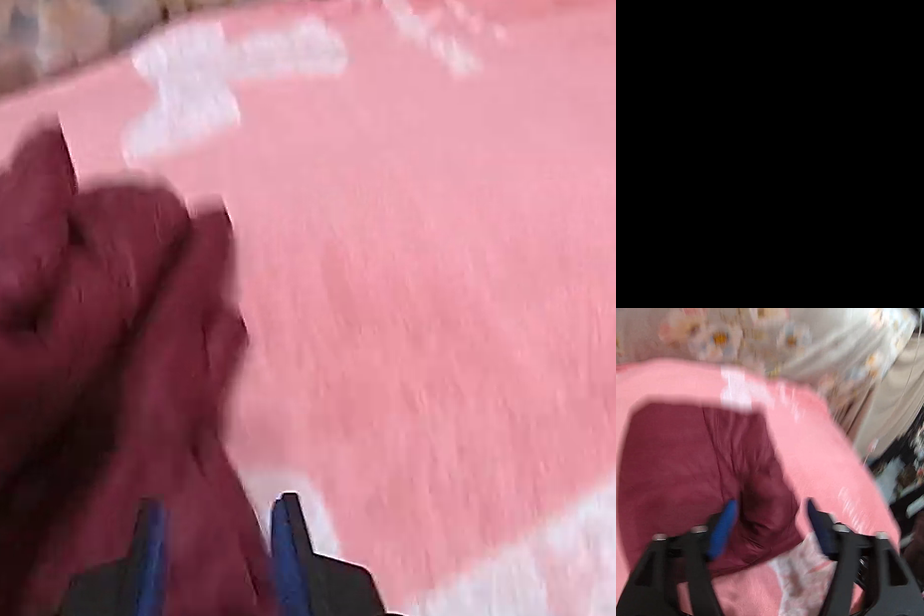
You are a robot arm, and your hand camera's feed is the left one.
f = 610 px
Looking through the camera, the point at (305, 412) is about twenty-four centimetres away.
In the comparison between the blanket at (561, 256) and the point at (275, 83), the closer to the camera is the blanket at (561, 256).
From the lens, the point at (557, 235) is about twenty-nine centimetres away.
Along the camera's viewing axis, the point at (173, 392) is twenty-three centimetres out.
The camera sees the point at (392, 460) at a depth of twenty-one centimetres.
As the crow flies, the point at (392, 460) to the blanket at (561, 256) is fourteen centimetres.
The point at (123, 318) lies at roughly twenty-three centimetres from the camera.
As far as I can tell, the point at (608, 224) is twenty-nine centimetres from the camera.
